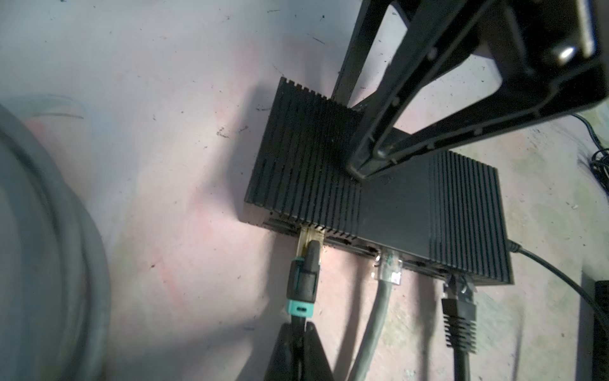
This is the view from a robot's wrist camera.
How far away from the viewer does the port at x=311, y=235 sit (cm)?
10.0 cm

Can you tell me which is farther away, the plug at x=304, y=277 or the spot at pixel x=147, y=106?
the spot at pixel x=147, y=106

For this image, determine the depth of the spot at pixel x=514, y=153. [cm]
19.6 cm

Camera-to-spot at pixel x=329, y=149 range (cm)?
10.9 cm

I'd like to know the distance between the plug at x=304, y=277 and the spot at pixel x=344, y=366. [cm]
4.9 cm

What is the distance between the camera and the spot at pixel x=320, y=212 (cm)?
9.7 cm

